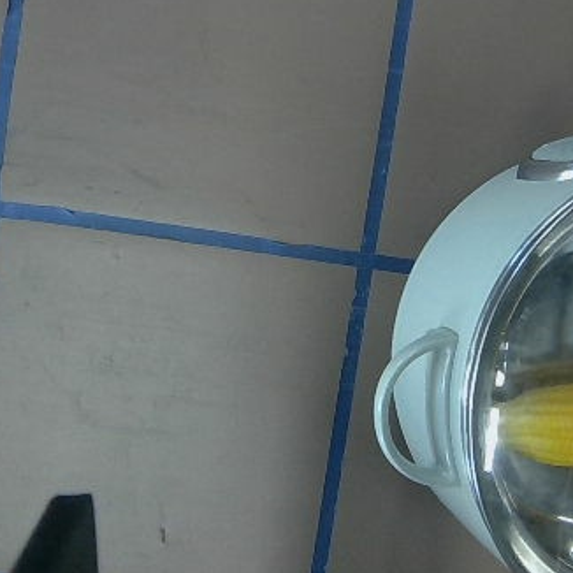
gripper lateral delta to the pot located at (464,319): Right: 3.0 in
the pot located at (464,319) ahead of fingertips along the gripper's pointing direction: 8.4 in
